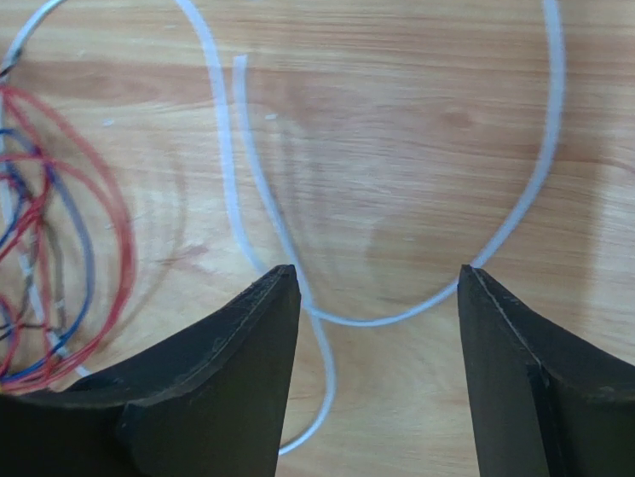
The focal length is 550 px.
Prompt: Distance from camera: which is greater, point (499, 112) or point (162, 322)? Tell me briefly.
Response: Looks like point (162, 322).

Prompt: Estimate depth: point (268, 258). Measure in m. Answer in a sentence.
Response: Its depth is about 0.199 m.

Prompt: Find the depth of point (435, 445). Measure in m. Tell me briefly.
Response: Looks like 0.186 m.

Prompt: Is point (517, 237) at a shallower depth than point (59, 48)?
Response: Yep.

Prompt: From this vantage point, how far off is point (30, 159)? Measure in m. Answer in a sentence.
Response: It's roughly 0.234 m from the lens.

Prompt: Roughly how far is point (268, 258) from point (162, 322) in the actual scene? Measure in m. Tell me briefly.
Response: About 0.055 m apart.

